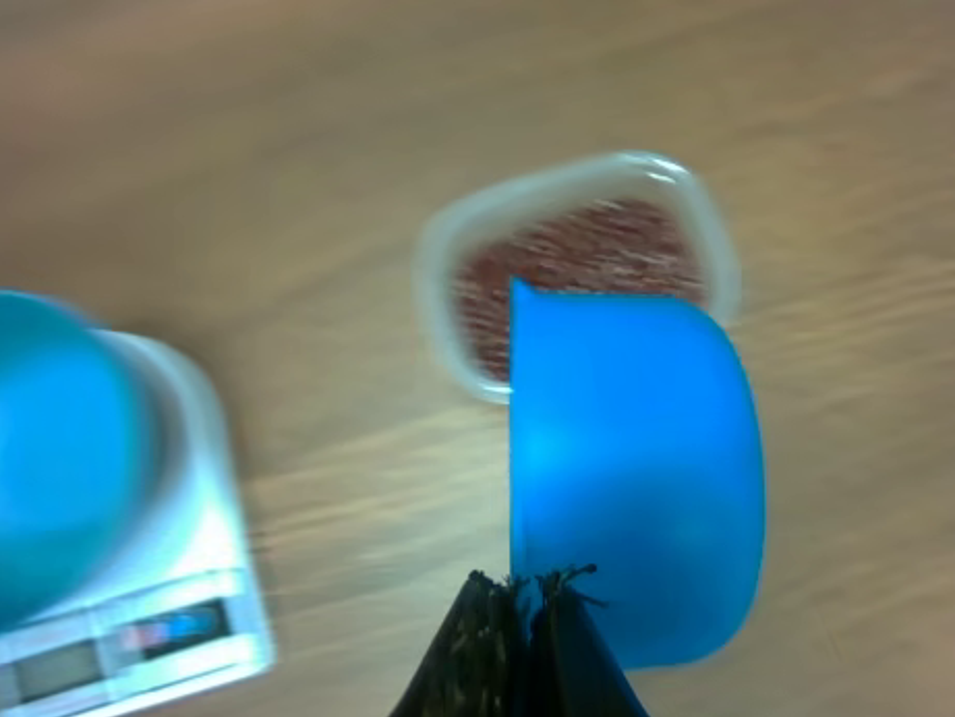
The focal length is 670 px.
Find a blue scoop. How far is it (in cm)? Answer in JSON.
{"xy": [637, 446], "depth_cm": 10.7}
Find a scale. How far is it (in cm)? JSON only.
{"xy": [158, 635], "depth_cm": 37.4}
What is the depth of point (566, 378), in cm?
11.2
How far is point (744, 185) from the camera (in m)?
0.438
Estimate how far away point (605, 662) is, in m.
0.068
